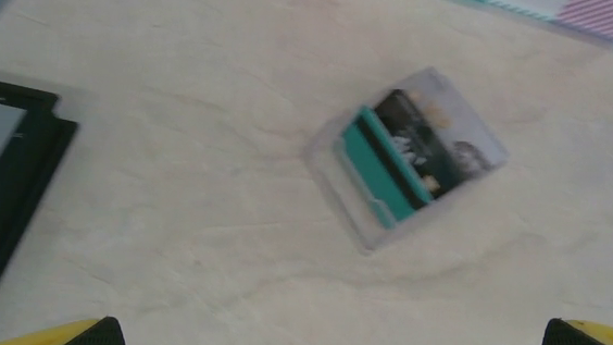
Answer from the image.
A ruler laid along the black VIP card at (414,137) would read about 9cm.
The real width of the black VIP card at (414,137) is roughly 3cm.
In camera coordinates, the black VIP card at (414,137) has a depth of 34cm.
